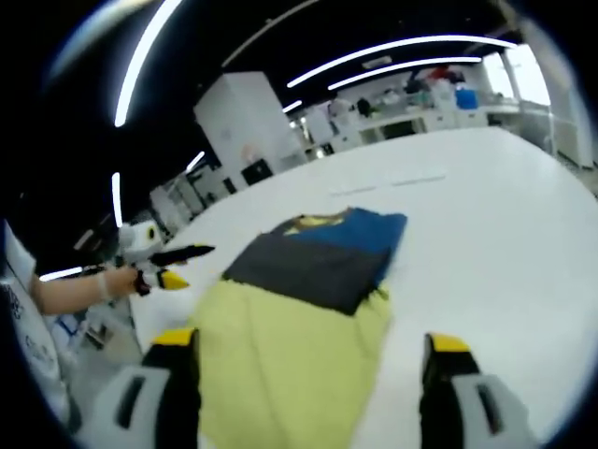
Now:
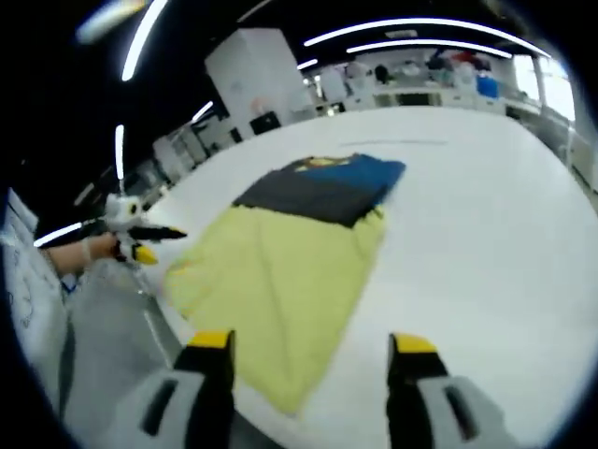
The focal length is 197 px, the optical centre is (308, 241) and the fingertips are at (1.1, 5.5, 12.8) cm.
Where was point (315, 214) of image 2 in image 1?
[310, 297]
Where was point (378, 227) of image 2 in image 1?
[384, 312]
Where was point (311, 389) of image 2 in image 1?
out of view
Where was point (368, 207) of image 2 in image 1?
[370, 285]
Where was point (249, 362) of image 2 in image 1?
out of view
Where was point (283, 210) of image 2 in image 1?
[274, 289]
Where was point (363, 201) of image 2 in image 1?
[363, 277]
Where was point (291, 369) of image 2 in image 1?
out of view
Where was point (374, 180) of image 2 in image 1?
[373, 244]
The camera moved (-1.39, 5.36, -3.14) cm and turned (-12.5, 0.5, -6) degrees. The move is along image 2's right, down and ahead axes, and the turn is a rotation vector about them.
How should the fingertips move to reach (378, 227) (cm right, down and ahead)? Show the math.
Match in image 1: (384, 312)
Lens distortion: too large to triangulate
Estimated depth ≈ 21.4 cm
Right of the camera ≈ 8.1 cm
Down from the camera ≈ -1.5 cm
From the fingertips = (right, down, depth) - fingertips = (8.1, -1.5, 21.4) - (1.1, 5.5, 12.8) = (7.0, -7.0, 8.6) cm
Between the fingers? no
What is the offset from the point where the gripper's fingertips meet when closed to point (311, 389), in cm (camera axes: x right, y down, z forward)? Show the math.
Match in image 1: out of view, so can't triangulate
Estimated depth ≈ 12.2 cm
Right of the camera ≈ 0.3 cm
Down from the camera ≈ 11.6 cm
From the fingertips = (right, down, depth) - fingertips = (0.3, 11.6, 12.2) - (1.1, 5.5, 12.8) = (-0.8, 6.1, -0.6) cm
Between the fingers? no
